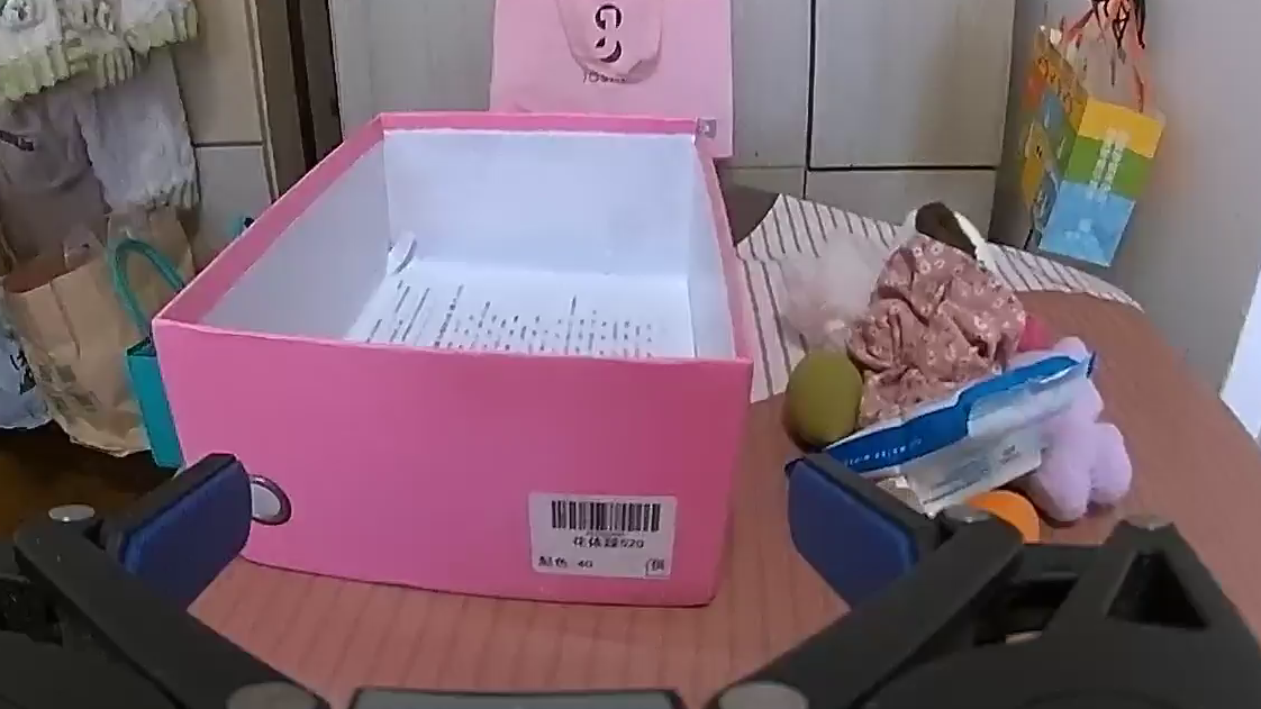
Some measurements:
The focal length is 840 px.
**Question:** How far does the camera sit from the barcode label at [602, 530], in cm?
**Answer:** Roughly 27.3 centimetres from the viewpoint.

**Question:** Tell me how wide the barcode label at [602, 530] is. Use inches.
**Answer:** Something like 2.0 inches.

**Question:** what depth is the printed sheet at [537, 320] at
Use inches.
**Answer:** 19.3 inches or so.

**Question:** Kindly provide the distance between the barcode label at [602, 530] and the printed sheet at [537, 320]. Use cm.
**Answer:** It's about 22.4 centimetres.

